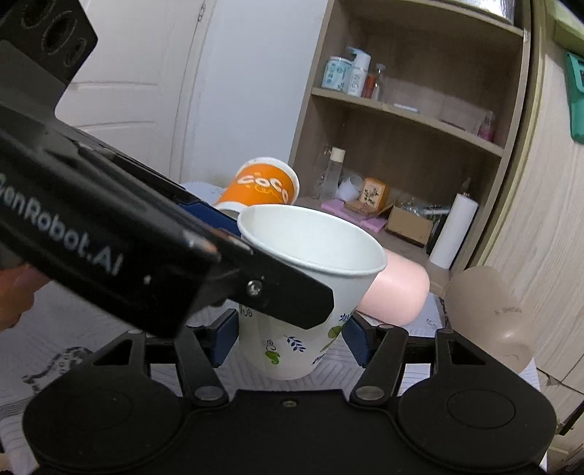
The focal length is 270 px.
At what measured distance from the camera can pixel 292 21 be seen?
0.850 metres

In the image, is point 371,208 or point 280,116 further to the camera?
point 280,116

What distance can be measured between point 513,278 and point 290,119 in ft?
3.189

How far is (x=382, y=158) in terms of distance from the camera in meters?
0.801

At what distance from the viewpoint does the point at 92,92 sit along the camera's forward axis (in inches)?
29.30

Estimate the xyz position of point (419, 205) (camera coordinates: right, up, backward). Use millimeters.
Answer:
(413, 152, -777)

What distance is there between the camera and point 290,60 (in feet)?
3.042

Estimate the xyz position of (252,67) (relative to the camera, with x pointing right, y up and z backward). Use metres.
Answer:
(-0.165, 0.850, -1.026)

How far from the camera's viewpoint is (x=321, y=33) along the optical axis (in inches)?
19.97

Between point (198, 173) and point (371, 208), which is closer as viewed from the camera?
point (371, 208)

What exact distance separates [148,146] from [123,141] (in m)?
0.153

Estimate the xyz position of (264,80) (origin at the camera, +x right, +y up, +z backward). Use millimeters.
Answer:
(-108, 765, -1023)

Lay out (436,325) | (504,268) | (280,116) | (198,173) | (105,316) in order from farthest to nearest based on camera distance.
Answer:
1. (198,173)
2. (280,116)
3. (504,268)
4. (436,325)
5. (105,316)

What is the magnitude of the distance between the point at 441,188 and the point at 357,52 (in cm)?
46.8

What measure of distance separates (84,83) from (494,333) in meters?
1.335

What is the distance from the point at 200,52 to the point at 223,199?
1326 mm

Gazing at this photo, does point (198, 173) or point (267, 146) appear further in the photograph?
point (198, 173)

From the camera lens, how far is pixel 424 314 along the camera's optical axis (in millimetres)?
262

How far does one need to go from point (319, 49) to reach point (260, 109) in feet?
1.989

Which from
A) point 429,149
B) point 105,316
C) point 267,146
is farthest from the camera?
point 267,146

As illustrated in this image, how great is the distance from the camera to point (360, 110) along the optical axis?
2.546 feet

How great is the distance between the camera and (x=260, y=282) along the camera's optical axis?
83 mm

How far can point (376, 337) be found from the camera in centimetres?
9.8
